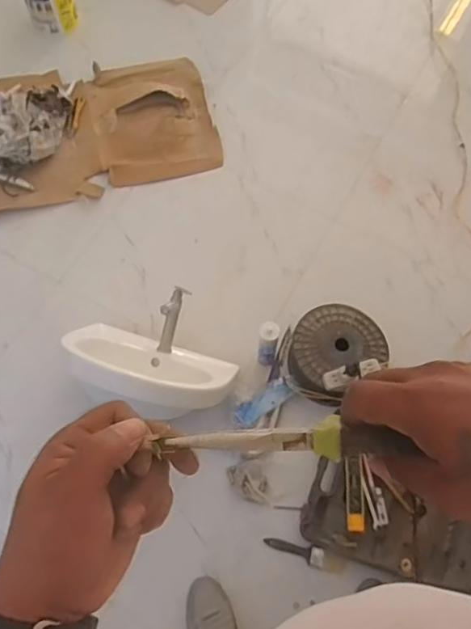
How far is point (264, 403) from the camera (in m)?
1.367
